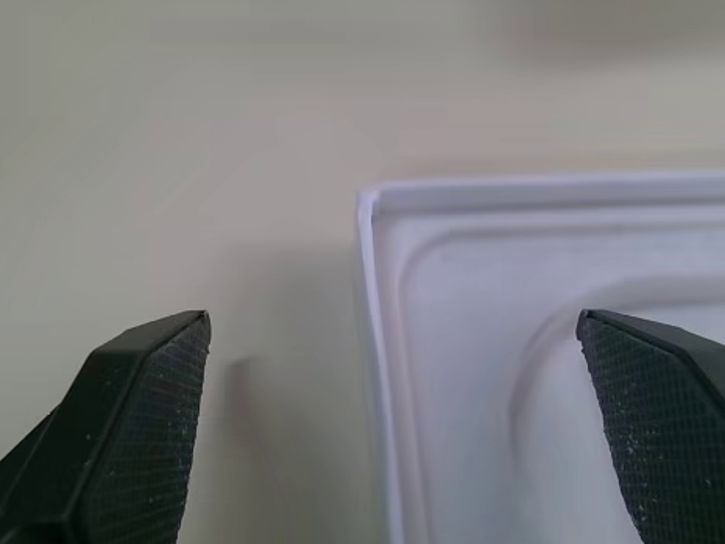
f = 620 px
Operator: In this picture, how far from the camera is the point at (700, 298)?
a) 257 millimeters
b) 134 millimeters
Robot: b) 134 millimeters
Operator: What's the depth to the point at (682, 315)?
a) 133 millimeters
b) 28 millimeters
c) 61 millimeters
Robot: a) 133 millimeters
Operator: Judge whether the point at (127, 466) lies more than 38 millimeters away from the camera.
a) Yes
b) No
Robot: a) Yes
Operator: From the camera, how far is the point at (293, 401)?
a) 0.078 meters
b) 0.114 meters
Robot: b) 0.114 meters
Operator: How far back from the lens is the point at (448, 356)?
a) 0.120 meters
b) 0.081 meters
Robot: a) 0.120 meters
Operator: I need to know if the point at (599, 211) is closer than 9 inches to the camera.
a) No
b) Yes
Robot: b) Yes
